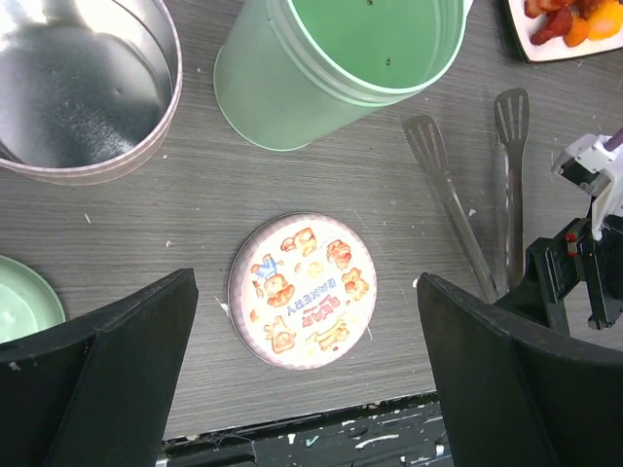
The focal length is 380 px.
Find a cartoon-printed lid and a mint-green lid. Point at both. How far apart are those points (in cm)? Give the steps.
Cartoon-printed lid: pixel (304, 276), depth ≈ 31.9 cm
Mint-green lid: pixel (31, 308), depth ≈ 23.3 cm
Offset in the image plane ≈ 16.8 cm
Depth offset = 31.9 - 23.3 = 8.6 cm
Straight-line distance = sqrt(offset in the image plane^2 + depth offset^2) = sqrt(16.8^2 + 8.6^2) = 18.9 cm
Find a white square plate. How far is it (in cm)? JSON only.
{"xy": [555, 49], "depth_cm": 44.5}
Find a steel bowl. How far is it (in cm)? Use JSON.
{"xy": [91, 67], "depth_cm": 26.2}
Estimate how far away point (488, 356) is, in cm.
9.1
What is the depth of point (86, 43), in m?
0.261
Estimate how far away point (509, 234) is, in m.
0.443
